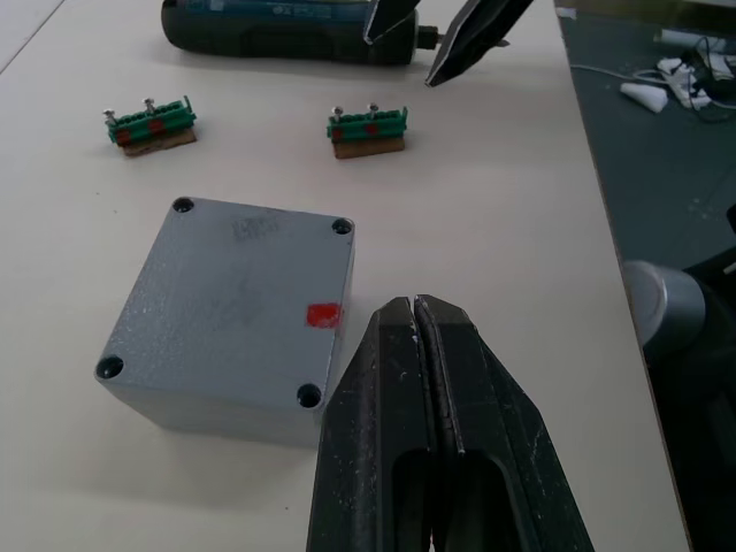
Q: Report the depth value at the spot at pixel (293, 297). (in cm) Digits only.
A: 15.1
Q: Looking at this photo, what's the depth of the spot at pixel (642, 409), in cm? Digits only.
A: 19.8
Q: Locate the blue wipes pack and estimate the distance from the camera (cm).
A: No blue wipes pack in view
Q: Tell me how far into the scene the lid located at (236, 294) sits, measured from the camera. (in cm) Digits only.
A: 15.1
